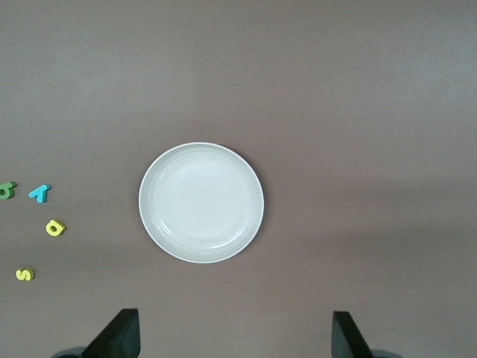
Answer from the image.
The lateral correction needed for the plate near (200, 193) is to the left.
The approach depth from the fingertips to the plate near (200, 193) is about 38.2 cm.
